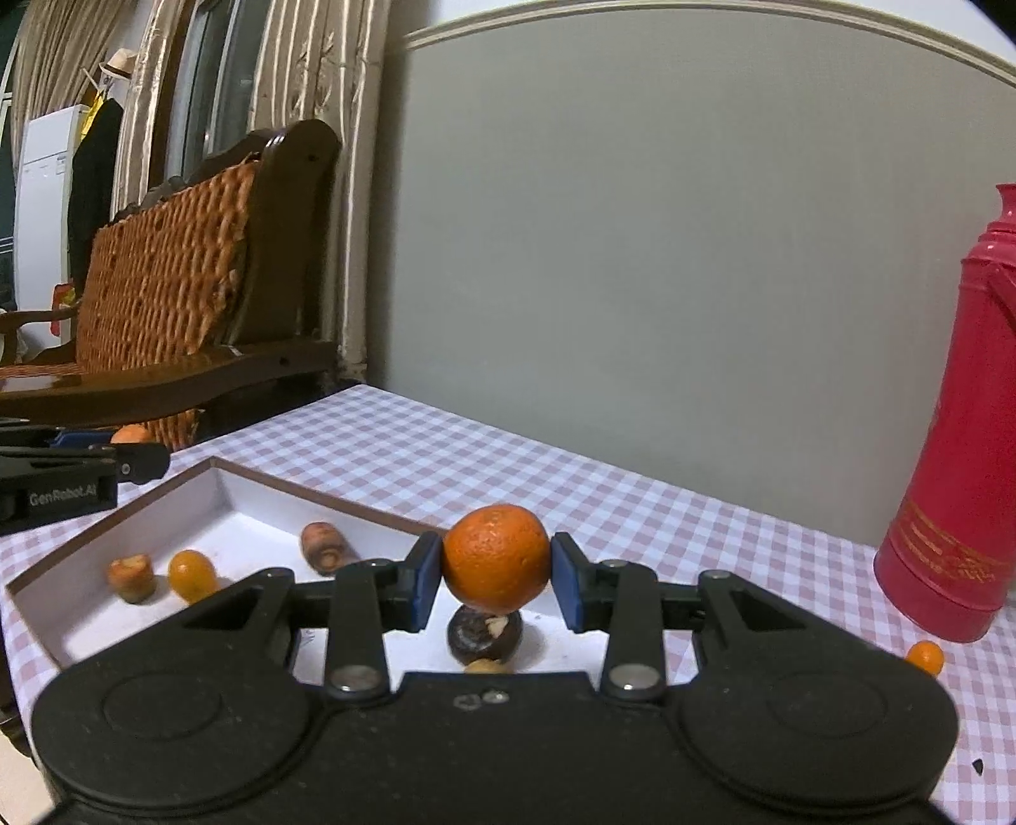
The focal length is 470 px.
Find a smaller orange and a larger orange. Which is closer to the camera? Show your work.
Smaller orange: pixel (192, 571), depth ≈ 23.4 cm
Larger orange: pixel (495, 562), depth ≈ 12.6 cm
Depths: 12.6 < 23.4
Closer to the camera: larger orange
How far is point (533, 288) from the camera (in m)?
0.543
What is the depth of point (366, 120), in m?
0.555
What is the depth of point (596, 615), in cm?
9.5
